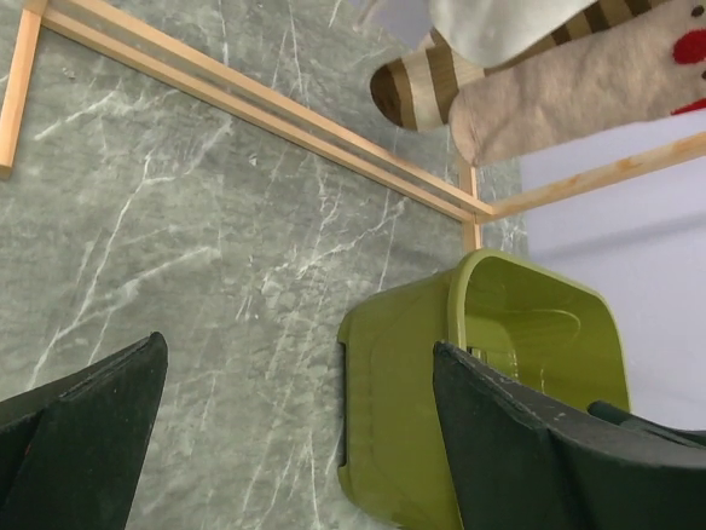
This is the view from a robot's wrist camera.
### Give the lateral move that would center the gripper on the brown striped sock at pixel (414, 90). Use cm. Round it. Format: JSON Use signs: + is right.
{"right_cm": 10}

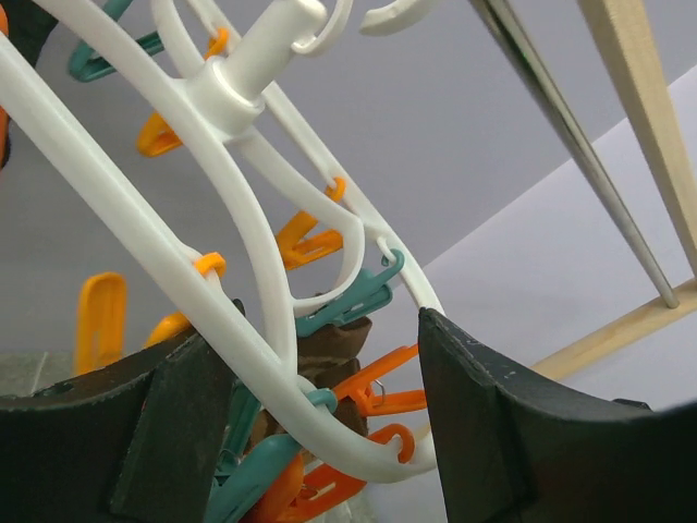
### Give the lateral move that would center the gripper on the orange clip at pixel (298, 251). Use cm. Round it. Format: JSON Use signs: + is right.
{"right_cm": -2}

